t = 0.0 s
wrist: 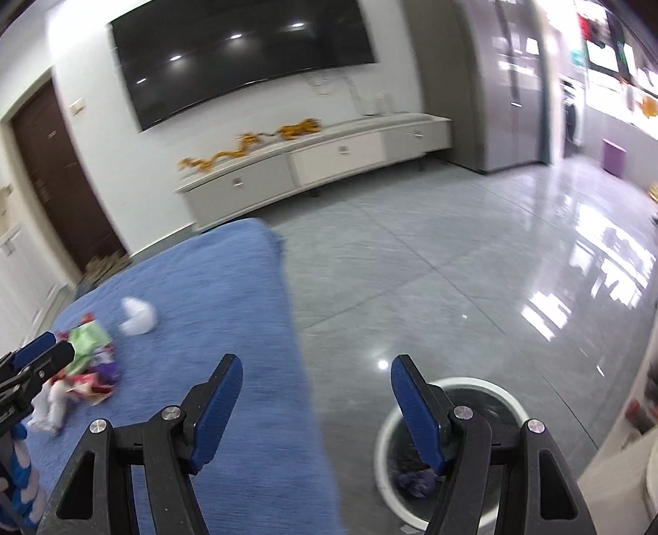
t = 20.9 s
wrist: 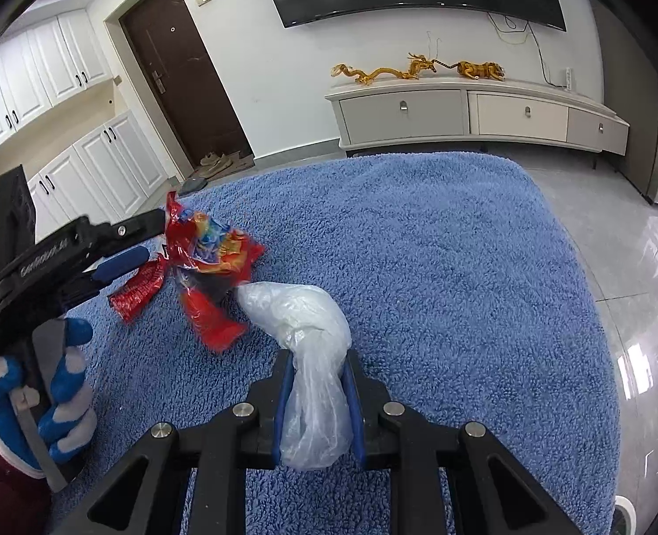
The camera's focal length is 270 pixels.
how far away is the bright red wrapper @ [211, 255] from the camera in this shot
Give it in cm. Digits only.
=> 15.6
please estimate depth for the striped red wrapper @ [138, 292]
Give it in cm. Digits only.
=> 20.2
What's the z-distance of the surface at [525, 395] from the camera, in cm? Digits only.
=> 8.9
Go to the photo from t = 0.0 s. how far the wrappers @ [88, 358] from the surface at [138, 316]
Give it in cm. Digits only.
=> 9.4
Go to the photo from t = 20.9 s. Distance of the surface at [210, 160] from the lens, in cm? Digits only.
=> 208.1
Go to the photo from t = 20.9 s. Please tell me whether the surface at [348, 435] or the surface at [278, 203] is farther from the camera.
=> surface at [278, 203]
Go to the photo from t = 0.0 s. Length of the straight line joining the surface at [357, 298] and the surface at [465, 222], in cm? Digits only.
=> 70.1
